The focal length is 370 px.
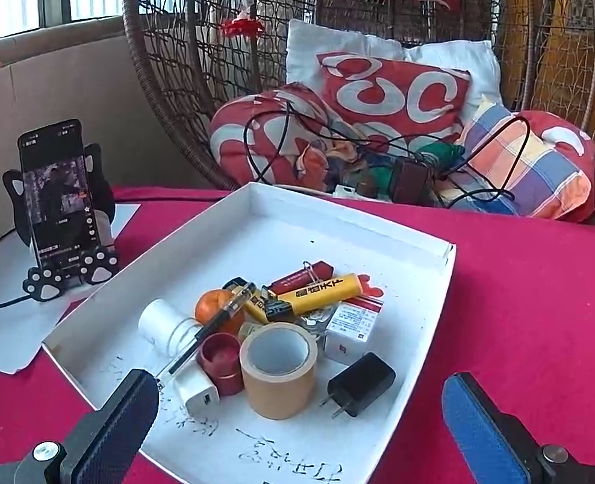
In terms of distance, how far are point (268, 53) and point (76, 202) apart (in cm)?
67.6

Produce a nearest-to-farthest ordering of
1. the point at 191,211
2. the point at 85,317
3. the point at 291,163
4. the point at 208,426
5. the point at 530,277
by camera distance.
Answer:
the point at 208,426, the point at 85,317, the point at 530,277, the point at 191,211, the point at 291,163

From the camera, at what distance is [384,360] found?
10.95 inches

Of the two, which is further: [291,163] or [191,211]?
[291,163]

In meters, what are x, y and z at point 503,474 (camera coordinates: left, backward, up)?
(-0.049, -0.065, -0.053)

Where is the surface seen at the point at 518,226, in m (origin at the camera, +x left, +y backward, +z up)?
(-0.307, -0.453, 0.028)

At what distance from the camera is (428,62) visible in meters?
0.859

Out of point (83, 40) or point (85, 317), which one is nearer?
point (85, 317)

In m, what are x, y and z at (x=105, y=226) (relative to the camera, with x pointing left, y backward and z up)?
(0.210, -0.369, 0.020)

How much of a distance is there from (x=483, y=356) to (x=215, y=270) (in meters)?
0.266

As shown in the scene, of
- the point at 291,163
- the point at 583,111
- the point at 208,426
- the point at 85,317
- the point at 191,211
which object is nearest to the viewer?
the point at 208,426

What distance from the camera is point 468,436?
8.6 cm

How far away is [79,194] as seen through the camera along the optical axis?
0.323 metres

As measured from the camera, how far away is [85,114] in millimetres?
573

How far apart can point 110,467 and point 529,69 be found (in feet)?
3.412

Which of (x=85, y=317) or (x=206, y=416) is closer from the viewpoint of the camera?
(x=206, y=416)

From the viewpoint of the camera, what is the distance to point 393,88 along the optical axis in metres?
0.799

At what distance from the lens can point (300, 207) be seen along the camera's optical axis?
1.383ft

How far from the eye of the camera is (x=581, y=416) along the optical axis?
217mm

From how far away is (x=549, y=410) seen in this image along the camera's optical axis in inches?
9.00

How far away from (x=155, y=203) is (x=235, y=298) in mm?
260

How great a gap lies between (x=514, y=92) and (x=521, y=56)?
10.5 centimetres

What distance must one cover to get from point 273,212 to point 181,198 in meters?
0.135
